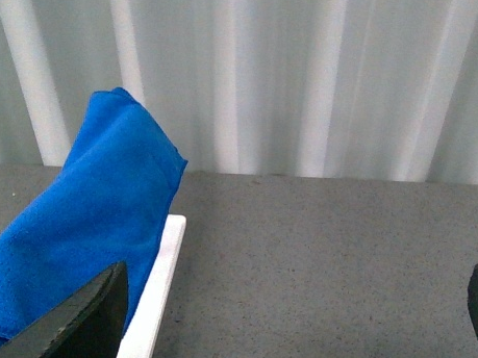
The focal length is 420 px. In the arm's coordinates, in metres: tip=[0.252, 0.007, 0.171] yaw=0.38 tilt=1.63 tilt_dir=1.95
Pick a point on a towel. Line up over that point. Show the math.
Towel: pixel (80, 219)
Where the gripper would land: below the image
Offset right in the image ≈ -0.140 m
Offset up in the image ≈ 0.192 m
Image right, in the arm's axes = (cos(yaw), sin(yaw)) = (cos(0.38), sin(0.38)) = (0.929, 0.371)
Image up, in the arm's axes = (-sin(yaw), cos(yaw)) = (-0.371, 0.929)
Move = offset right × image right + offset up × image up = -0.140 × (0.929, 0.371) + 0.192 × (-0.371, 0.929) = (-0.201, 0.126) m
New position = tip + move = (0.252, 0.007) + (-0.201, 0.126) = (0.051, 0.133) m
Distance to move = √((-0.201)² + 0.126²) = 0.237 m
Lined up before the move (within 0.02 m)? 0.237 ≥ 0.02, so no
